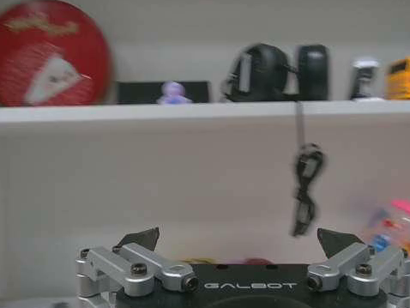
What's the camera's distance to the surface at x=38, y=49?
A) 58 centimetres
B) 29 centimetres
Answer: A)
Is the camera closer to the surface at x=232, y=143 than to the surface at x=307, y=51?
A) No
B) Yes
Answer: A)
how far away is the surface at x=299, y=40 from the camera in this shot
A) 34 centimetres
B) 69 centimetres
Answer: B)
Given 50 centimetres, is the surface at x=265, y=146 nearer the camera than that?
A) No
B) Yes
Answer: A)
Is the surface at x=367, y=198 more distant from the camera than 38 centimetres?
A) No
B) Yes
Answer: B)
In this picture, how far from the camera is the surface at x=180, y=13?
A) 44 centimetres
B) 67 centimetres
C) 103 centimetres
D) 28 centimetres
Answer: B)
Length of the straight line joining the surface at x=299, y=40 and the surface at x=265, y=146?
A) 34 centimetres
B) 23 centimetres
C) 16 centimetres
Answer: B)
